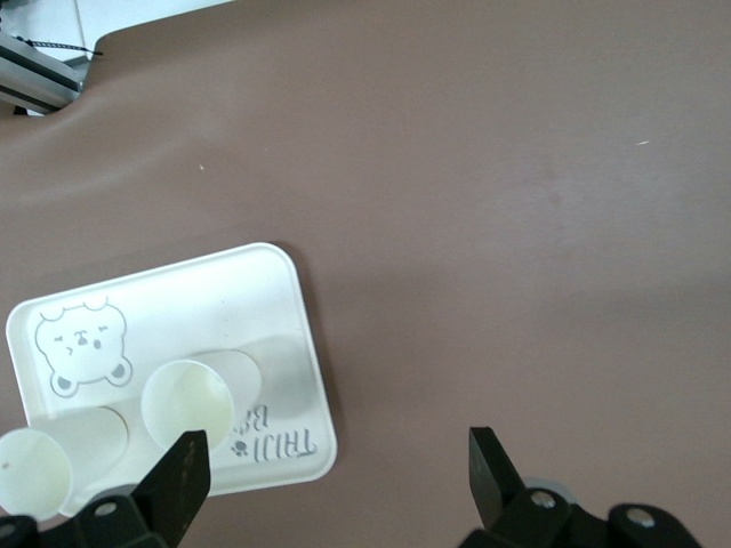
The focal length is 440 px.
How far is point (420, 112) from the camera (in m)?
0.38
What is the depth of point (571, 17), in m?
0.36
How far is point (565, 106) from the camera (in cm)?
36.4
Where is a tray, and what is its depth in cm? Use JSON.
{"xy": [234, 299], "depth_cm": 41.2}
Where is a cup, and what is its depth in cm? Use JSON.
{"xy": [49, 459], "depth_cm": 36.2}
